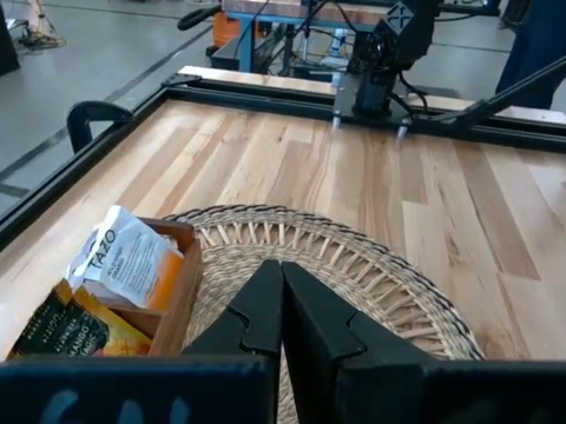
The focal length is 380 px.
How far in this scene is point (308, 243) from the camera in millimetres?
407

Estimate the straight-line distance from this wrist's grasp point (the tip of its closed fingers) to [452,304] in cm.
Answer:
29.3

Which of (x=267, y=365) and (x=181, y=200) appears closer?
(x=267, y=365)

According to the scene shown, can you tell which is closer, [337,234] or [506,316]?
[506,316]

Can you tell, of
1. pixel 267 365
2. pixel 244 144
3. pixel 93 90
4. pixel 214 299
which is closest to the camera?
pixel 267 365

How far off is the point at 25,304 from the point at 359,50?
1.856 feet

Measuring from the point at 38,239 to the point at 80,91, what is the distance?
308.3cm

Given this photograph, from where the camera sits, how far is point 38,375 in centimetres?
3.2

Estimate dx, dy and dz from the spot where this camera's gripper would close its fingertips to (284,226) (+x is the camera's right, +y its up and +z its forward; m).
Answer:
(0.000, 0.004, 0.317)

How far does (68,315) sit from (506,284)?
1.288 ft

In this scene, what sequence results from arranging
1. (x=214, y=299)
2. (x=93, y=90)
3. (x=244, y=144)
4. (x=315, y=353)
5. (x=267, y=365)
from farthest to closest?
(x=93, y=90) > (x=244, y=144) > (x=214, y=299) > (x=315, y=353) > (x=267, y=365)

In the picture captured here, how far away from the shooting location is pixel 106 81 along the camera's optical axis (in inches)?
123.26

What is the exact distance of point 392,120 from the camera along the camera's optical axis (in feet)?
2.206

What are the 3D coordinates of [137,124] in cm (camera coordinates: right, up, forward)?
(-25.0, 15.0, 63.4)

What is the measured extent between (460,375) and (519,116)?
87.8cm

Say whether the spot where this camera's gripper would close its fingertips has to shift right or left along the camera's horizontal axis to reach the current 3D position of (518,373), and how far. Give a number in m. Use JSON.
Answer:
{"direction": "right", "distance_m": 0.021}

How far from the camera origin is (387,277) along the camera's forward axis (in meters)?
0.375

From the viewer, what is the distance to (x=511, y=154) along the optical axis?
654 millimetres

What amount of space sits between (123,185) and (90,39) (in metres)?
4.298

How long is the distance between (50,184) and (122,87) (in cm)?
297.4

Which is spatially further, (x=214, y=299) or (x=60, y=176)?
(x=60, y=176)

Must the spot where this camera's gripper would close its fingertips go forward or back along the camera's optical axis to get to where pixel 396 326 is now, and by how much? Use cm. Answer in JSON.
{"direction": "forward", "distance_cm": 22.2}

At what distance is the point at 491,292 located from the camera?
0.383 m

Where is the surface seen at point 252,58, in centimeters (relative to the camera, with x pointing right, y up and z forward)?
(-16.2, 80.0, 198.5)

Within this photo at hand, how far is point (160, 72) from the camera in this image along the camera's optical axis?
339.2cm

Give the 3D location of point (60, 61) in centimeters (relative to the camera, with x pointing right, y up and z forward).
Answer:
(-210.5, 142.3, 343.8)

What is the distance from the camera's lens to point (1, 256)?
361mm
